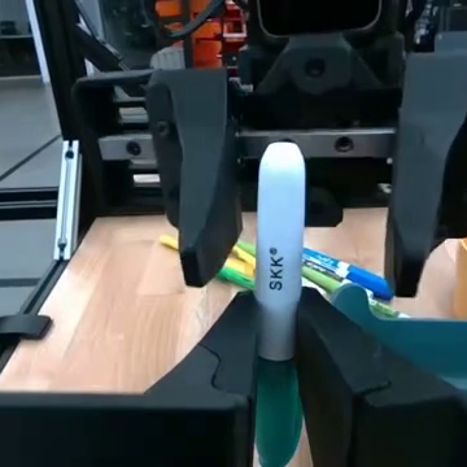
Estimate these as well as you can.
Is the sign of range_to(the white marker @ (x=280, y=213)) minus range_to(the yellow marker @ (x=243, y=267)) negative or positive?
negative
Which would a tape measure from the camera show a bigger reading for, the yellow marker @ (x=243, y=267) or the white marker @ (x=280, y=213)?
the yellow marker
